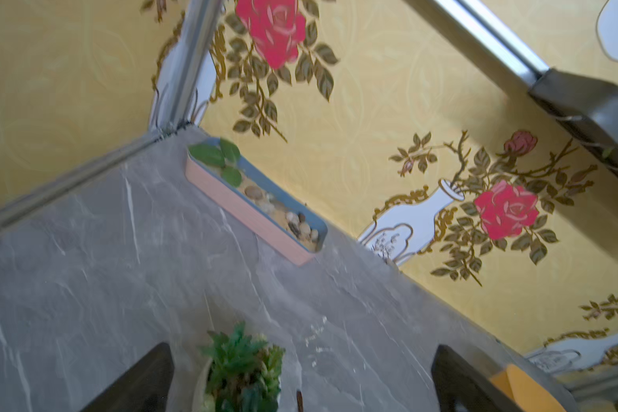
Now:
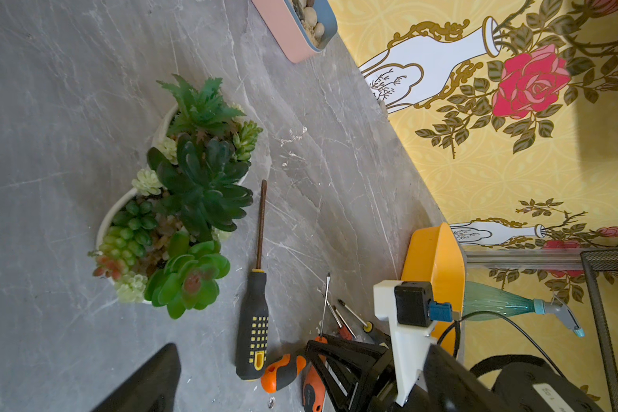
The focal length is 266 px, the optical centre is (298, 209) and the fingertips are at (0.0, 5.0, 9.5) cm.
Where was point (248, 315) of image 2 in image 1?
out of view
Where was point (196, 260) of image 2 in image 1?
out of view
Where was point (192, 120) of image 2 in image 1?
[226, 370]
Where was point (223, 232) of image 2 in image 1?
out of view
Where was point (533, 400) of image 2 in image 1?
out of view
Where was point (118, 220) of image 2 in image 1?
out of view
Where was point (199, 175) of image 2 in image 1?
out of view
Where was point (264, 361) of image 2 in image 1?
out of view
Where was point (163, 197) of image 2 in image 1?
out of view
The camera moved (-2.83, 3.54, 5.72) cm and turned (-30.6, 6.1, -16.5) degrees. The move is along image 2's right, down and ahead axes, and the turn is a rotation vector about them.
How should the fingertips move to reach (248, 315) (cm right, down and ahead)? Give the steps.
In image 1: out of view, so can't triangulate
Depth by eye ≈ 25.9 cm
Right of the camera ≈ -4.9 cm
Down from the camera ≈ 9.7 cm
From the fingertips = (right, down, depth) - fingertips = (-4.9, 9.7, 25.9) - (0.0, 5.0, 9.5) = (-4.9, 4.7, 16.4) cm
Is that point where the fingertips would close? no
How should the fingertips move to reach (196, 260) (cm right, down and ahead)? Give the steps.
In image 1: out of view, so can't triangulate
Depth by eye ≈ 18.0 cm
Right of the camera ≈ -6.9 cm
Down from the camera ≈ 3.3 cm
From the fingertips = (right, down, depth) - fingertips = (-6.9, 3.3, 18.0) - (0.0, 5.0, 9.5) = (-6.9, -1.7, 8.5) cm
Is that point where the fingertips would close? no
